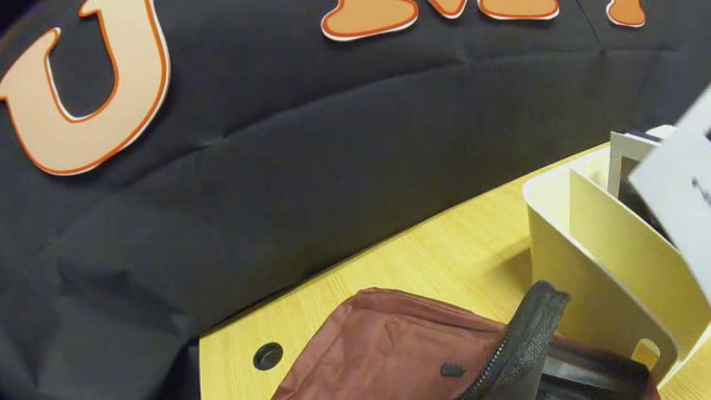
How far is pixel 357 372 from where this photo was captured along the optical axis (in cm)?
31.7

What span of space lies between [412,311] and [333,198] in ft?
0.770

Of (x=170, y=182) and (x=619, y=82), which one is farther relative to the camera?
(x=619, y=82)

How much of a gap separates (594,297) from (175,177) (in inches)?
19.69

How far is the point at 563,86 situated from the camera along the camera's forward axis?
1.792ft

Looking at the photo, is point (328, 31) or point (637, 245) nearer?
point (637, 245)

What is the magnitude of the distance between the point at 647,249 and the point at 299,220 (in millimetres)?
458

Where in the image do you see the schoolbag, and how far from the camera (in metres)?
(376, 373), 0.311 metres

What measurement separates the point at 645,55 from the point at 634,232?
0.640 metres

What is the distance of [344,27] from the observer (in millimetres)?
382

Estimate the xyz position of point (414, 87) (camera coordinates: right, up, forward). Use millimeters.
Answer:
(73, 183, 463)

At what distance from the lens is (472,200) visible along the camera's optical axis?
650 mm

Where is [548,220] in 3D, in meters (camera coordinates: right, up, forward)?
(0.191, -0.016, 0.307)

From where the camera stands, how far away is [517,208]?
0.596 metres

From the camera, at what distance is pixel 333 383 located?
1.024 ft

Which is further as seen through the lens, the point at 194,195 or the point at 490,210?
the point at 490,210

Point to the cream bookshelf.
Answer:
[603,260]

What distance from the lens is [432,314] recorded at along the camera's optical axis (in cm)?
34.0

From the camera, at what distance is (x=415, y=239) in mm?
602
